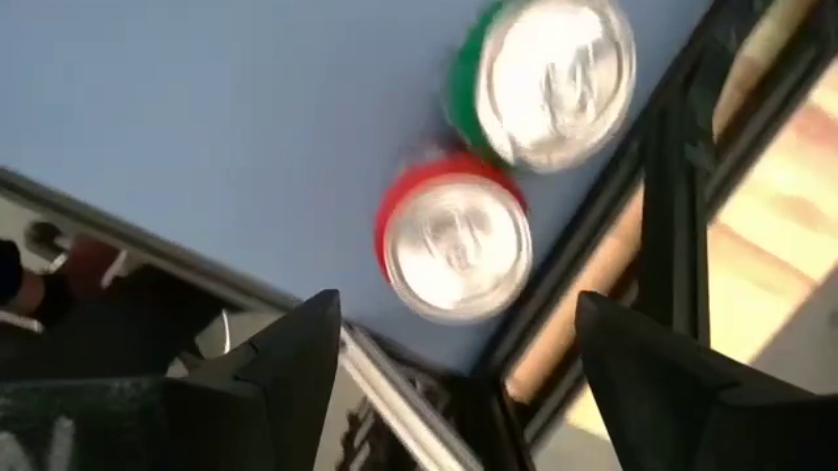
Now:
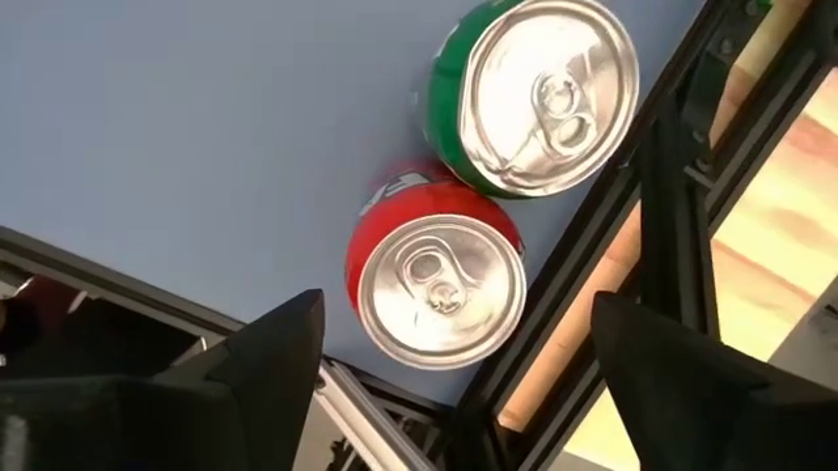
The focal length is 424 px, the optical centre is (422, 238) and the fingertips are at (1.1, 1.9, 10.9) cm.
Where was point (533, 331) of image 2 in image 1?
[541, 303]
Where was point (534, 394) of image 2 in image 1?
[540, 362]
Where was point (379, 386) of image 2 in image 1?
[399, 352]
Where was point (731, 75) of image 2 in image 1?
[736, 63]
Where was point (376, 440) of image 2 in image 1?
[400, 406]
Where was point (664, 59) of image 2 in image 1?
[674, 48]
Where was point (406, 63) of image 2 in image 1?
[426, 53]
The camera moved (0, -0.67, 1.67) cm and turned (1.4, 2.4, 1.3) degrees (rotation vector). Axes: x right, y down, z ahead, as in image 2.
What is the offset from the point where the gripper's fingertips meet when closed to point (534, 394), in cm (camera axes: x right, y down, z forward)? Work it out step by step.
Match in image 1: (540, 362)
Lens distortion: small
With the camera's turn undone = (540, 362) rotated by (-1.4, -2.4, -1.3) degrees = (525, 369)
Shift in y = 369 - 394 = -25 px
Pixels from centre = 369 - 238 = 131 px
Depth = (focal length * move down - pixels from centre * move ahead) / shift = (424 * (-0.67) - 131 * 1.67) / (-25) = (-284.08 - 218.77) / (-25) = -502.85 / (-25) = 20.1 cm
Right of the camera = (x - centre x) * depth / focal length = (534 - 422) * 20.1 / 424 = 5.3 cm
Down from the camera = (y - centre y) * depth / focal length = (394 - 238) * 20.1 / 424 = 7.4 cm
Offset = (right, down, depth) - fingertips = (5.3, 7.4, 20.1) - (1.1, 1.9, 10.9) = (4.2, 5.5, 9.2) cm
Between the fingers? no
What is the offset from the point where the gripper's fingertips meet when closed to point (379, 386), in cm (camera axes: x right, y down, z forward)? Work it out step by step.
Match in image 1: (399, 352)
Lens distortion: small
With the camera's turn undone = (399, 352) rotated by (-1.4, -2.4, -1.3) degrees = (384, 364)
Shift in y = 364 - 386 = -22 px
Pixels from centre = 364 - 238 = 126 px
Depth = (focal length * move down - pixels from centre * move ahead) / shift = (424 * (-0.67) - 126 * 1.67) / (-22) = (-284.08 - 210.42) / (-22) = -494.5 / (-22) = 22.5 cm
Right of the camera = (x - centre x) * depth / focal length = (379 - 422) * 22.5 / 424 = -2.3 cm
Down from the camera = (y - centre y) * depth / focal length = (386 - 238) * 22.5 / 424 = 7.9 cm
Offset = (right, down, depth) - fingertips = (-2.3, 7.9, 22.5) - (1.1, 1.9, 10.9) = (-3.4, 6.0, 11.6) cm
Between the fingers? no
